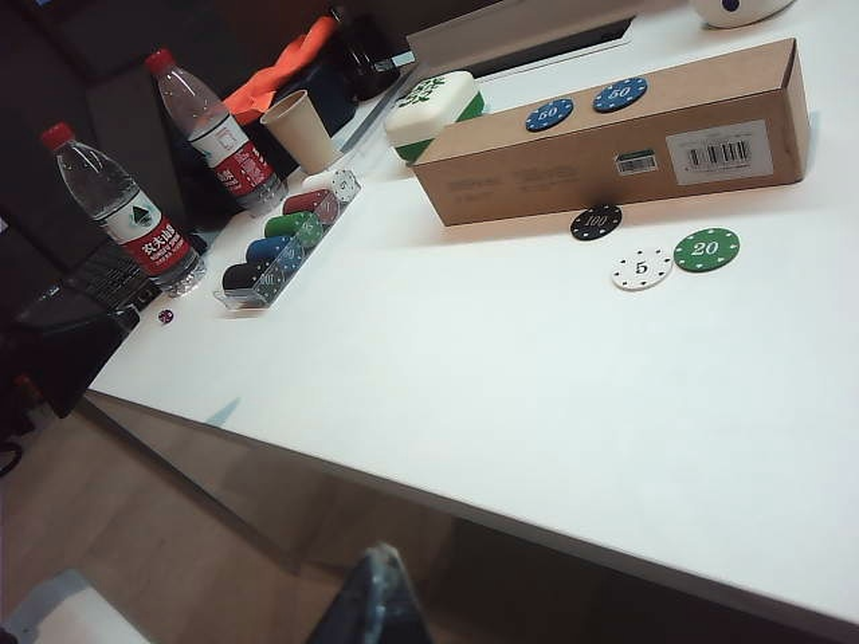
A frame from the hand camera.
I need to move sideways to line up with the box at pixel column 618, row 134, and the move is 127 millimetres to the right.
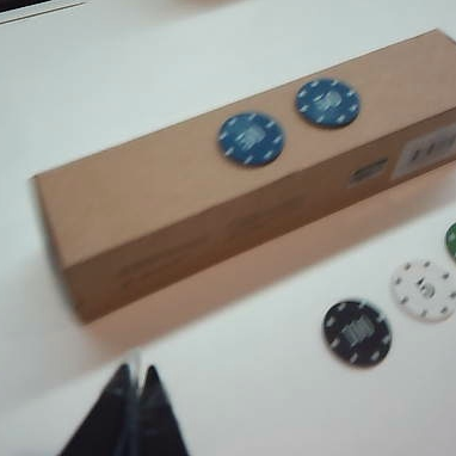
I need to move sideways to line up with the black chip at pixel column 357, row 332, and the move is 107 millimetres to the right.
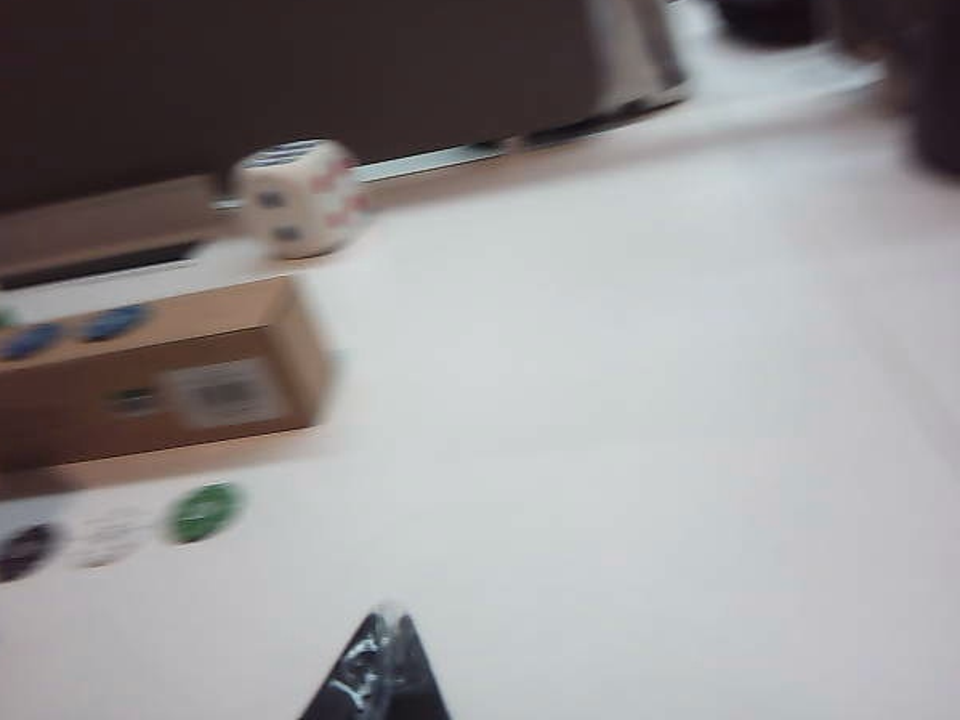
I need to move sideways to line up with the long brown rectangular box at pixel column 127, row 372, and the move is 179 millimetres to the left.
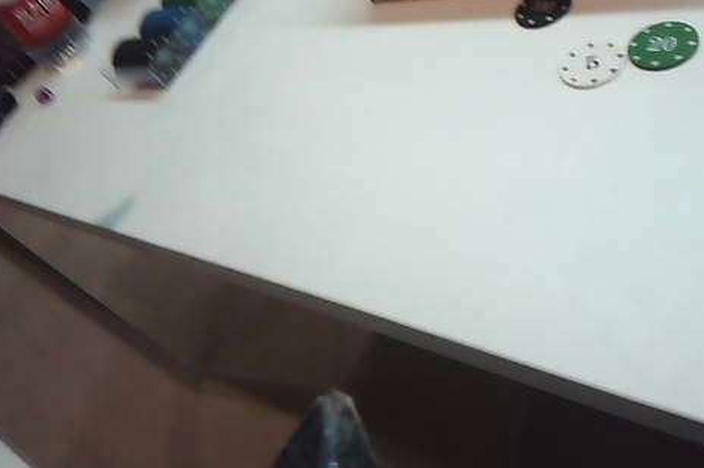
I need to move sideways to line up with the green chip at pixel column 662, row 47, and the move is 154 millimetres to the right.
